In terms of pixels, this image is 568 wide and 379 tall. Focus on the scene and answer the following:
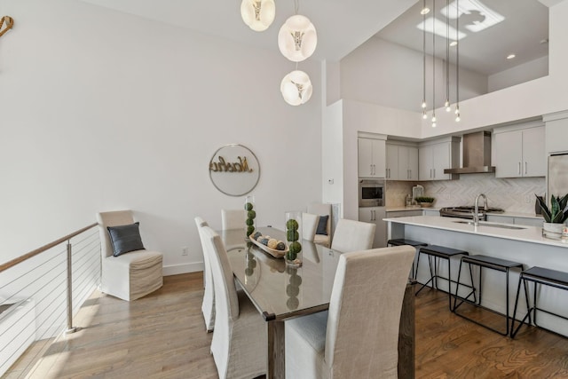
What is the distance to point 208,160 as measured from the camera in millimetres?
4016

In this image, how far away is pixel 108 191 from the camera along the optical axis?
347 centimetres

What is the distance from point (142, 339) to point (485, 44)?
732 centimetres

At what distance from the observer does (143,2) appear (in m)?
3.35

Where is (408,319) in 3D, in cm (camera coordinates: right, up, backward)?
(74, -77, -149)

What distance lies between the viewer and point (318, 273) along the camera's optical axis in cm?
165

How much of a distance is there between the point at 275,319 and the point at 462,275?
2.78 meters

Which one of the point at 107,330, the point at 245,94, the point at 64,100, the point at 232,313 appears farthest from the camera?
the point at 245,94

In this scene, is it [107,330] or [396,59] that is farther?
[396,59]

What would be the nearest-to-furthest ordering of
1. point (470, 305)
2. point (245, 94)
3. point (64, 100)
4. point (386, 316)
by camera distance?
1. point (386, 316)
2. point (470, 305)
3. point (64, 100)
4. point (245, 94)

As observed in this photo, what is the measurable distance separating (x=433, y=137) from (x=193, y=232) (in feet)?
16.1

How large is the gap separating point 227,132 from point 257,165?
0.74 metres

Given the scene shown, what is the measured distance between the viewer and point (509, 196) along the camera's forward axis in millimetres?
4562

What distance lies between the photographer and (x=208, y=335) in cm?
227

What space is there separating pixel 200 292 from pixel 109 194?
1.86 metres

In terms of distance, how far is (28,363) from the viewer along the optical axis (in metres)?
2.07

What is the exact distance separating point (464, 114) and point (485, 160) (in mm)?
946

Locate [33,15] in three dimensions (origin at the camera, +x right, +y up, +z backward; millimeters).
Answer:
(-3140, 2178, -3137)

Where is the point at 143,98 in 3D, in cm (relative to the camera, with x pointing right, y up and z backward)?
(-204, 133, -364)

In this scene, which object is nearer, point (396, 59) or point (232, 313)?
point (232, 313)

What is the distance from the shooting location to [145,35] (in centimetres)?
365

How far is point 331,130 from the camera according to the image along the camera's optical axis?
4660 millimetres

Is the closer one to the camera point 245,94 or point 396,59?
point 245,94
